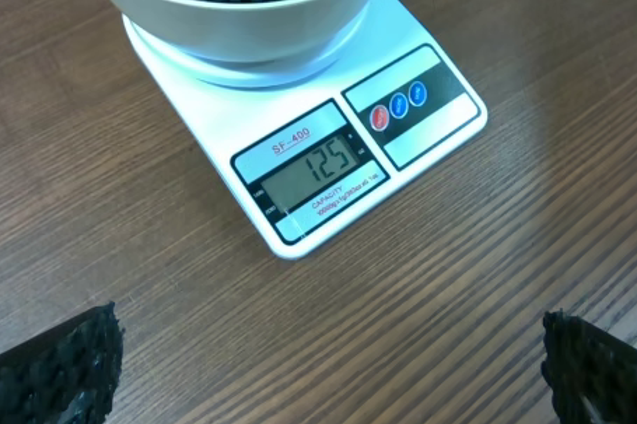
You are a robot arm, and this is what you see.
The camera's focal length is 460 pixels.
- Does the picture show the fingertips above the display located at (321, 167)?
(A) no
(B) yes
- A
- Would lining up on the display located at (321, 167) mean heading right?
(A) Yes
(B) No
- B
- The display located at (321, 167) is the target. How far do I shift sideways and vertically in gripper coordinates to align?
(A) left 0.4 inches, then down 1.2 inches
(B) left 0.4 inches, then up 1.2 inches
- A
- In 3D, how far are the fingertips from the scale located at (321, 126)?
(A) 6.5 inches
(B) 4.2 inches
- A
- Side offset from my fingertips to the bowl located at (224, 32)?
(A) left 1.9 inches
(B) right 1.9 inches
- A
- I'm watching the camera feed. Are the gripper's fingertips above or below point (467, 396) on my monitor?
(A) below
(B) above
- B
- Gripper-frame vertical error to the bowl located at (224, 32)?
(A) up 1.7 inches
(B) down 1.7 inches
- A
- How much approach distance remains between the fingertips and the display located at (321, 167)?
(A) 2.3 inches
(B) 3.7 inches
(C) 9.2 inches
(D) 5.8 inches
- D
